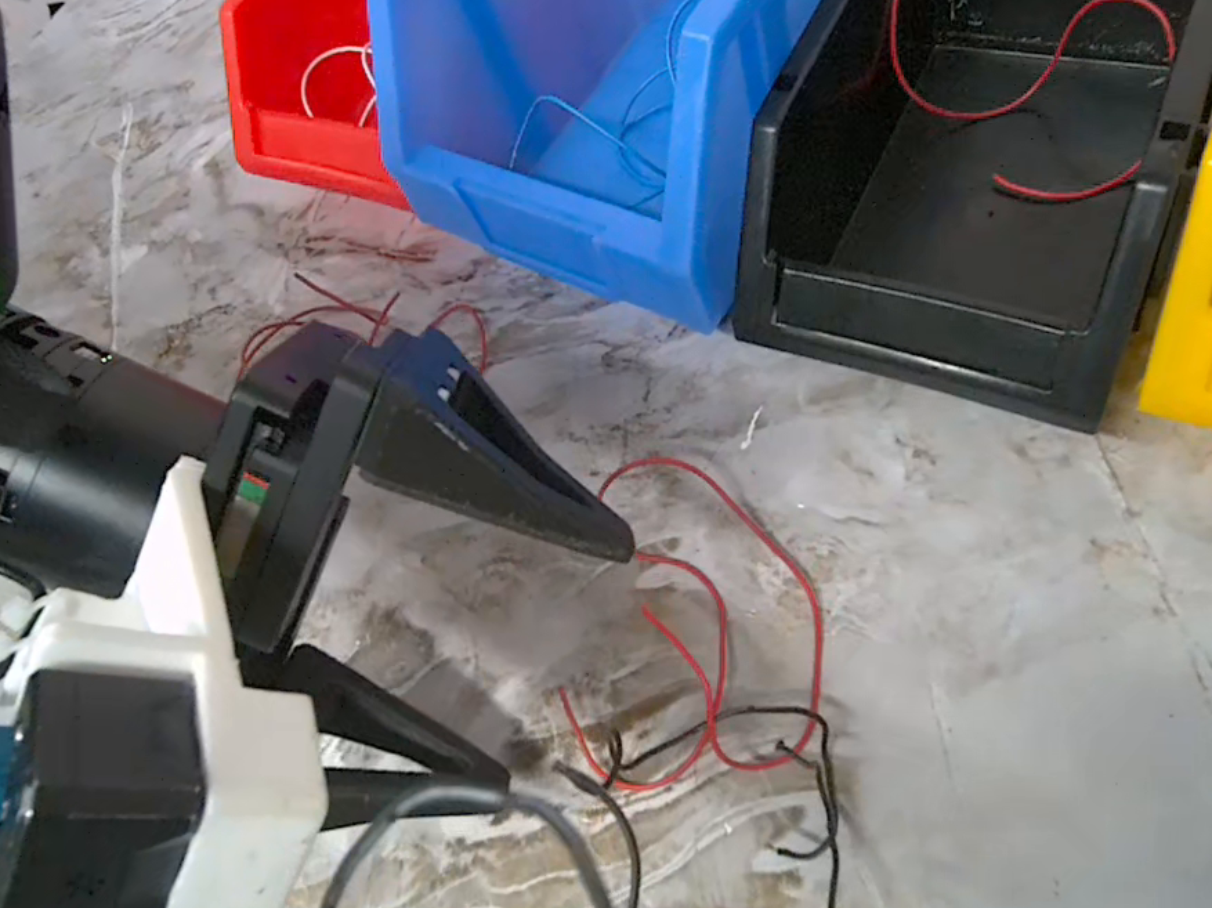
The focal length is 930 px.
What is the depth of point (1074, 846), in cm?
24.7
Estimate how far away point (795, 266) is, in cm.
30.6
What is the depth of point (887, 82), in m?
0.35
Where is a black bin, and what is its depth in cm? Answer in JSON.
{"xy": [868, 163], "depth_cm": 36.1}
